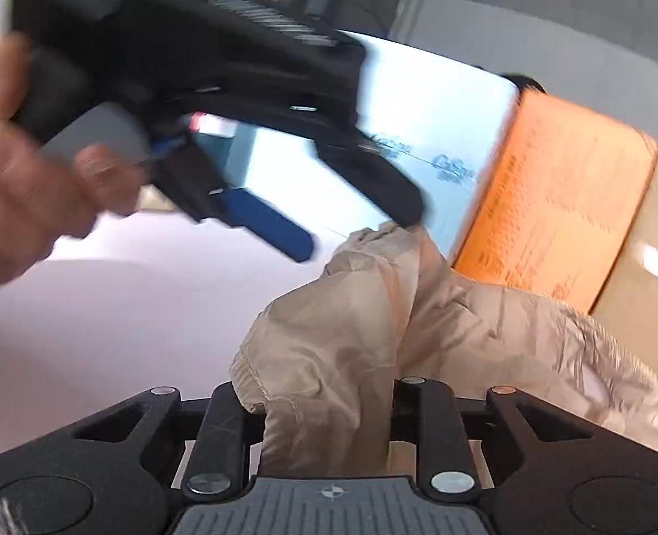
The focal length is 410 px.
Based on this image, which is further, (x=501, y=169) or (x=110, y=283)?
(x=501, y=169)

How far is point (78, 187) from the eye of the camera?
132 millimetres

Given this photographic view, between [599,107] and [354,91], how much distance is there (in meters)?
4.18

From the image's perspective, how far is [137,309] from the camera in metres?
0.27

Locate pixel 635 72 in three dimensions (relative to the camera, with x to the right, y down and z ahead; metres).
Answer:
(2.907, -1.841, 2.800)

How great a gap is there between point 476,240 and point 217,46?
0.50m

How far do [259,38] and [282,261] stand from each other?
340 millimetres

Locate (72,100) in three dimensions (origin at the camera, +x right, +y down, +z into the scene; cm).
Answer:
(-9.3, -6.0, 12.0)

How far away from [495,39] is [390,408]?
4.52 meters

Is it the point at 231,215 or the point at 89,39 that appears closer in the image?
the point at 89,39

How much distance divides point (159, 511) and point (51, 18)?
0.15m

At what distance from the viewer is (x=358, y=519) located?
0.05 meters

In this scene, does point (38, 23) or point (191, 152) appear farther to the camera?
point (191, 152)

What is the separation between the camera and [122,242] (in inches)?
13.87

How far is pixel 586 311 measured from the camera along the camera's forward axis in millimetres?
437

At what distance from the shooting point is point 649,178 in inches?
14.46

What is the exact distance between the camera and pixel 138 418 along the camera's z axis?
78 mm

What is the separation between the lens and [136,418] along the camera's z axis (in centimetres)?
7.8

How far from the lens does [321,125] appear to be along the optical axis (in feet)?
0.42

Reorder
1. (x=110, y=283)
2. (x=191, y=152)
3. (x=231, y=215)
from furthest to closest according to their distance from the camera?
(x=110, y=283) > (x=231, y=215) > (x=191, y=152)

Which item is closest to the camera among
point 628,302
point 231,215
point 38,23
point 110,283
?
point 38,23

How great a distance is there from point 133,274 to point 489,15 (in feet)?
14.93

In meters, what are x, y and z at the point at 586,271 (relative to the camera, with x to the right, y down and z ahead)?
(0.315, 0.005, 0.438)
